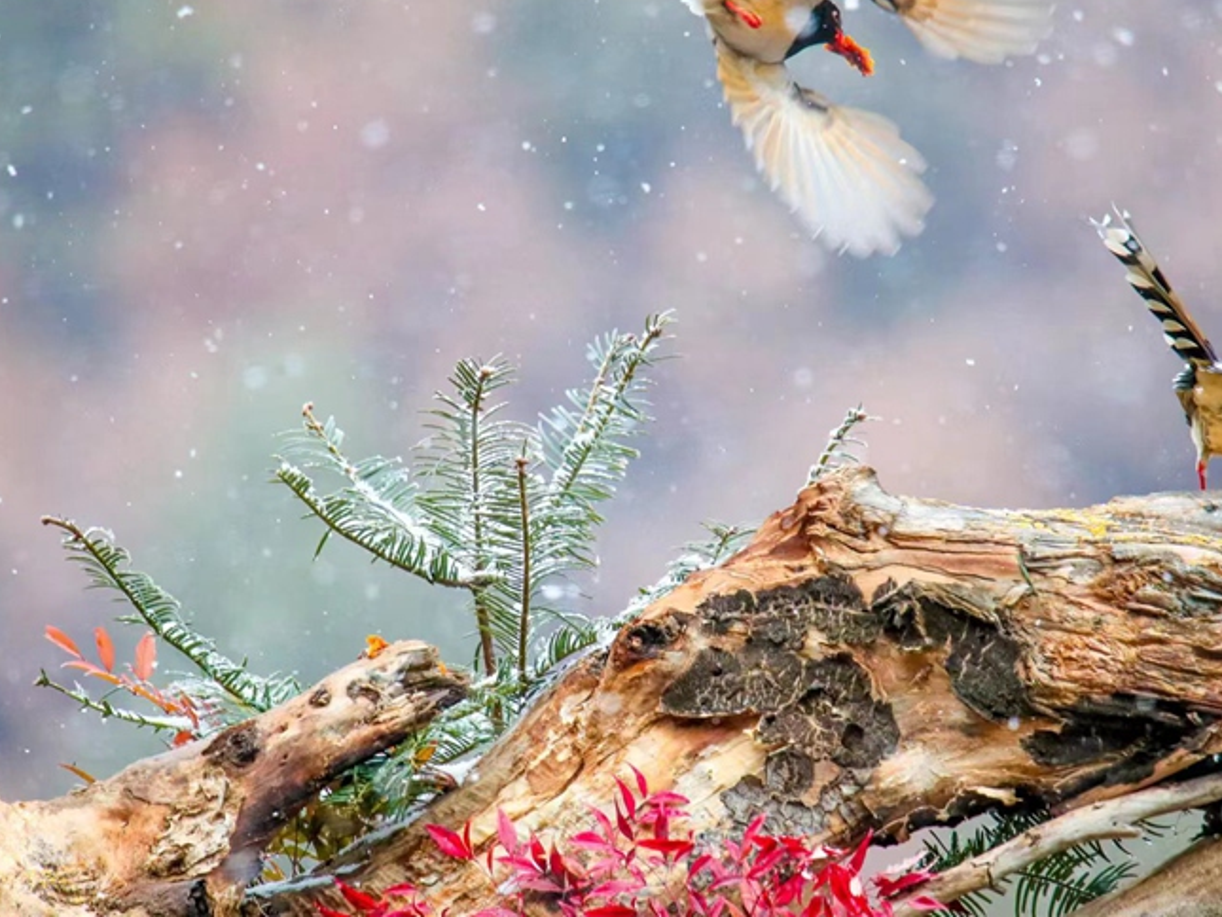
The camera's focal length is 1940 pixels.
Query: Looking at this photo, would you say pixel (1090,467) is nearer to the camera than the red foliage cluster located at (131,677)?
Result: No.
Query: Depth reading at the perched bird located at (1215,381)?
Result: Roughly 1.92 m.
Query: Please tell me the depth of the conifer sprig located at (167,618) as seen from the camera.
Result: Roughly 1.80 m.
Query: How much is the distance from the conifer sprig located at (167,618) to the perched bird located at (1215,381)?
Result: Roughly 1.03 m.
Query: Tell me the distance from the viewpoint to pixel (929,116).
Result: Roughly 2.51 m.
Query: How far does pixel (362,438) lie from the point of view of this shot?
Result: Roughly 2.46 m.
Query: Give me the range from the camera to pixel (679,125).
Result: Roughly 2.51 m.
